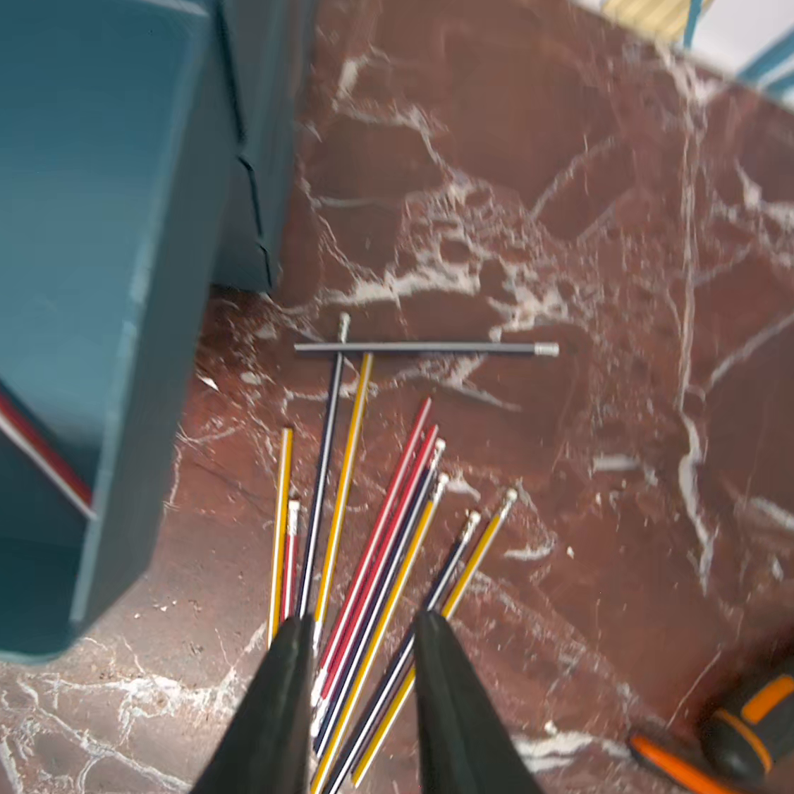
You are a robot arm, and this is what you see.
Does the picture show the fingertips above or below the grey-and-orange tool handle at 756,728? Above.
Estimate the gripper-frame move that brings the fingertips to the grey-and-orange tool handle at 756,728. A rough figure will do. Right 24 cm, down 22 cm and forward 10 cm.
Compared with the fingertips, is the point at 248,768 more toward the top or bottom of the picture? Bottom.
